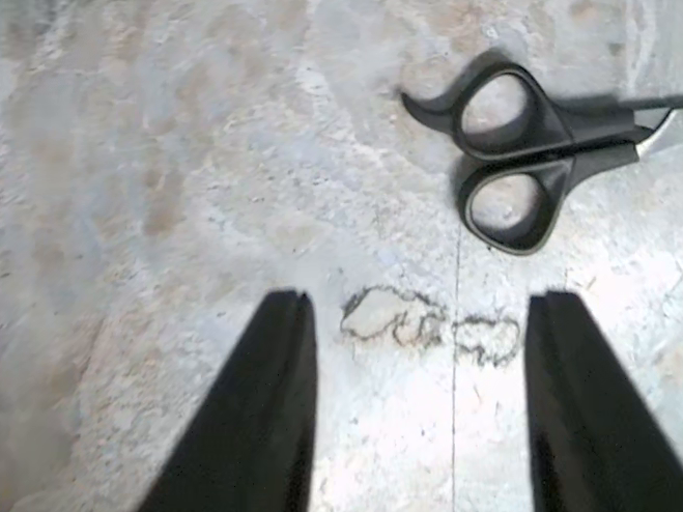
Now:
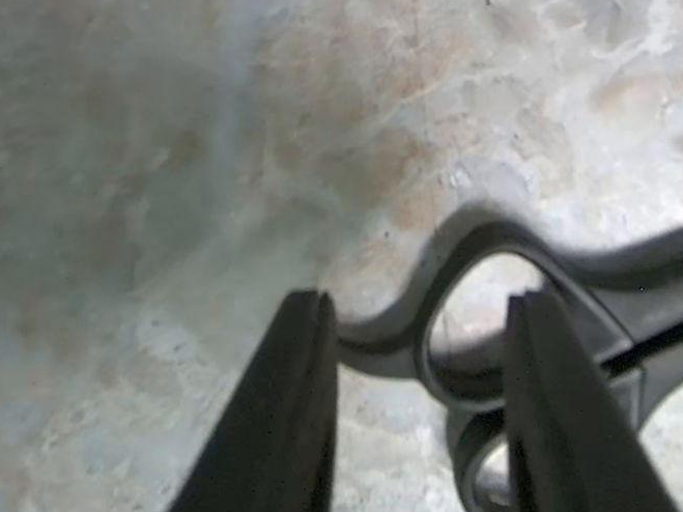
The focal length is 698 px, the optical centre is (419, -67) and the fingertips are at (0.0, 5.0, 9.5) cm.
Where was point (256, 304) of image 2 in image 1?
[366, 73]
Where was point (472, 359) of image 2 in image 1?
[479, 138]
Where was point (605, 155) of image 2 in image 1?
[571, 42]
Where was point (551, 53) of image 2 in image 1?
out of view
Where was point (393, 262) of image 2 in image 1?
[447, 70]
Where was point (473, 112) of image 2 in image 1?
out of view
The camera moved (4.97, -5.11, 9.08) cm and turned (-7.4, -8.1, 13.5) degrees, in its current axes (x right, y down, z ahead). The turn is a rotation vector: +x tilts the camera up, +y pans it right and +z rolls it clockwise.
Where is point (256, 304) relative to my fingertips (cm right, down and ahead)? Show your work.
Same point in image 1: (366, 73)
Lens distortion: small
Without the rotation = (366, 73) rotated by (7.4, 8.1, -13.5) degrees = (487, -21)
Disparity in y = -21 - 304 = -325 px
Pixels from centre = -21 - (-67) = 46 px
Depth = (focal length * move down - pixels from centre * move ahead) / disparity = (698 * (-5.11) - 46 * 9.08) / (-325) = (-3566.78 - 417.68) / (-325) = -3984.46 / (-325) = 12.3 cm
Right of the camera ~ -2.9 cm
Down from the camera ~ 6.1 cm
From the fingertips = (right, down, depth) - fingertips = (-2.9, 6.1, 12.3) - (0.0, 5.0, 9.5) = (-2.9, 1.1, 2.8) cm
Between the fingers? no
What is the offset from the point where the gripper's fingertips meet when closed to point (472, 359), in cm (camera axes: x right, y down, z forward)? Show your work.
Same point in image 1: (479, 138)
Lens distortion: small
Without the rotation = (479, 138) rotated by (7.4, 8.1, -13.5) degrees = (613, 17)
Disparity in y = 17 - 359 = -342 px
Pixels from centre = 17 - (-67) = 84 px
Depth = (focal length * move down - pixels from centre * move ahead) / disparity = (698 * (-5.11) - 84 * 9.08) / (-342) = (-3566.78 - 762.72) / (-342) = -4329.5 / (-342) = 12.7 cm
Right of the camera ~ 1.0 cm
Down from the camera ~ 7.2 cm
From the fingertips = (right, down, depth) - fingertips = (1.0, 7.2, 12.7) - (0.0, 5.0, 9.5) = (1.0, 2.2, 3.2) cm
Between the fingers? no
